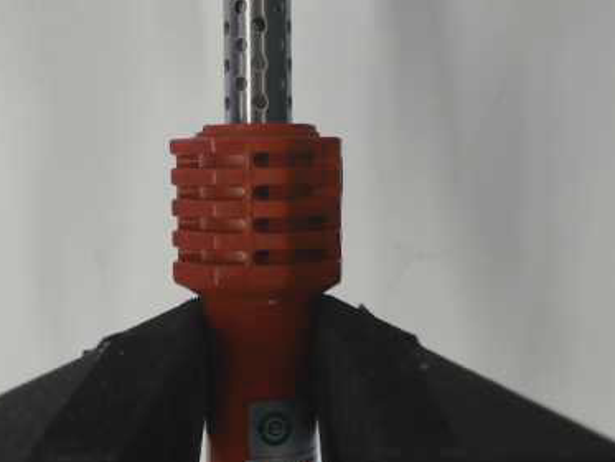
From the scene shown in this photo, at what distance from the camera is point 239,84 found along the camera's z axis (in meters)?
0.155

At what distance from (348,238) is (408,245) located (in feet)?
0.045

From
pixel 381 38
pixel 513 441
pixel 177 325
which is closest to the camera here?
pixel 513 441

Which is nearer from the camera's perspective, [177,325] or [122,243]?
[177,325]

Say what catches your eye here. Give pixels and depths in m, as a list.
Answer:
- soldering iron [258,235]: 0.146 m

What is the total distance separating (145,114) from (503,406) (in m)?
0.139

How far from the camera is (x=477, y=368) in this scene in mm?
256

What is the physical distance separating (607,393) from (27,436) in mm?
198

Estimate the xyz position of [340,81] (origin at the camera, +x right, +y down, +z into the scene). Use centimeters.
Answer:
(0.7, -3.1, 22.6)

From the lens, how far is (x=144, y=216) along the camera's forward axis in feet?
0.761

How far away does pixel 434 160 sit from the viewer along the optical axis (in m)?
0.235

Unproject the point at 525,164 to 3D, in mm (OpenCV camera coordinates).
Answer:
(48, -15, 238)

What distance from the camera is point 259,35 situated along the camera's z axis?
0.154 metres

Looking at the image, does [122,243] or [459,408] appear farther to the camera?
[122,243]

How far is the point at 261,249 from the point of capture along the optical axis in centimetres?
14.6

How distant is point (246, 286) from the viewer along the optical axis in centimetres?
14.7

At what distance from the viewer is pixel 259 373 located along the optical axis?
0.150 m

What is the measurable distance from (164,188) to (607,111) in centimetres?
9.7
